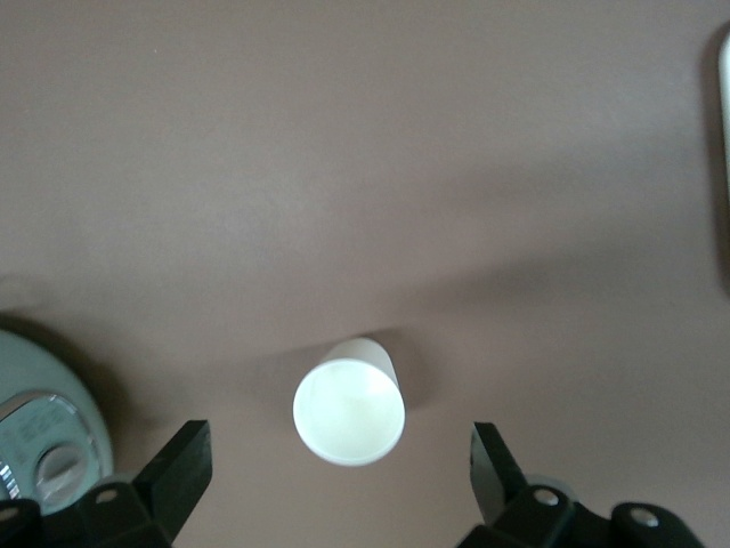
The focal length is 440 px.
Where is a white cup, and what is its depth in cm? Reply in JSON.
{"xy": [335, 408], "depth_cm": 30.5}
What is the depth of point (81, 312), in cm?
39.2
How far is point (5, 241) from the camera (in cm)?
38.5
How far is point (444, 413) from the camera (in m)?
0.386
